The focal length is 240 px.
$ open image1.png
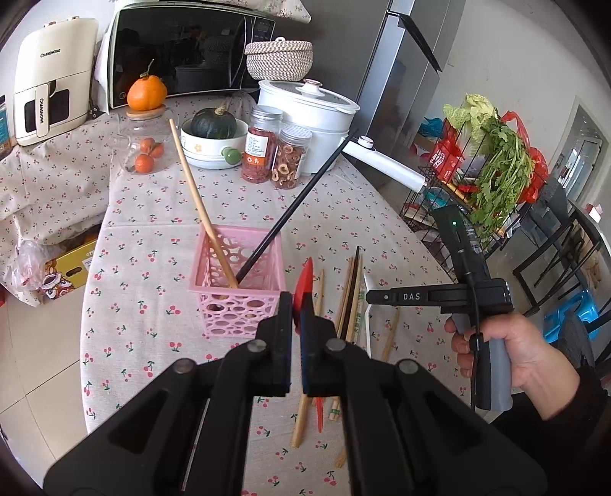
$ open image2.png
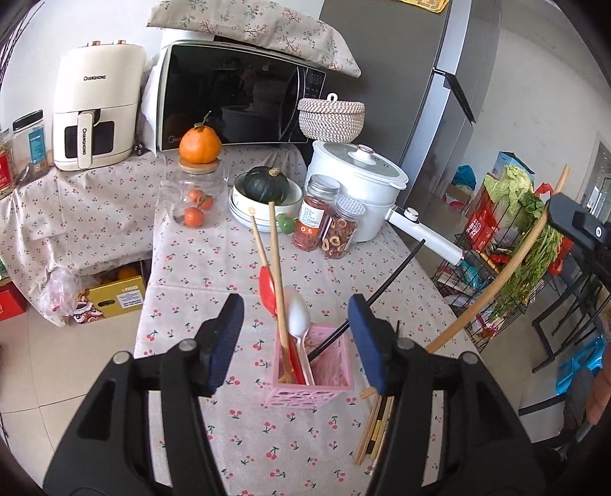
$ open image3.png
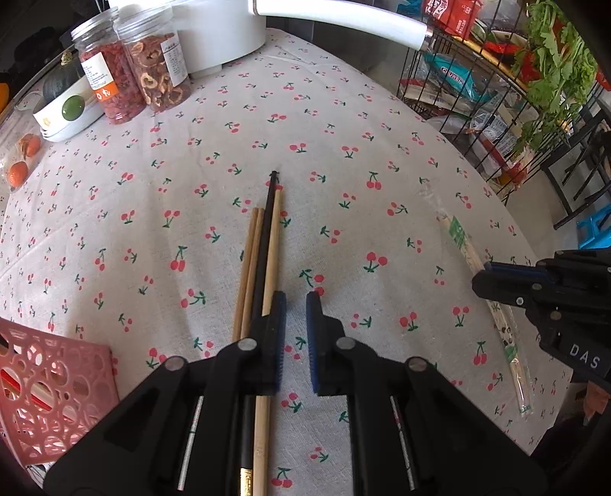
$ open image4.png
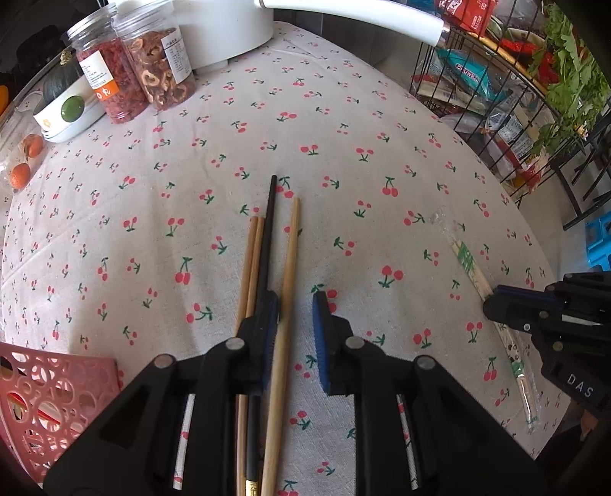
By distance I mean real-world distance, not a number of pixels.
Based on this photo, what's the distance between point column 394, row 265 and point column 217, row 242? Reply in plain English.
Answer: Somewhere around 11.0 centimetres.
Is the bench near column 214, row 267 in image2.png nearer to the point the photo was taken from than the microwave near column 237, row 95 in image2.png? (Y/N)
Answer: Y
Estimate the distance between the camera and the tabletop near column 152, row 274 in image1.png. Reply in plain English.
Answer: It's 26.1 centimetres away.
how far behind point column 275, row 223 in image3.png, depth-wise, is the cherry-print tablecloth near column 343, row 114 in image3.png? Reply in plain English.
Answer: That's about 5.5 centimetres.
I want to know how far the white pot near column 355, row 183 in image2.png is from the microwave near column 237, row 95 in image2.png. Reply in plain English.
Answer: Estimated: 34.3 centimetres.
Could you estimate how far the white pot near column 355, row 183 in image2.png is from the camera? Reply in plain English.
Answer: 43.5 centimetres from the camera.
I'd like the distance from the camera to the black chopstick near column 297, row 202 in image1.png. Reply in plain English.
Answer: The depth is 21.5 centimetres.
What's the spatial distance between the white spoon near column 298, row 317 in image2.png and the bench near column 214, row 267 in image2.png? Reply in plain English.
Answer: Roughly 22.5 centimetres in a straight line.
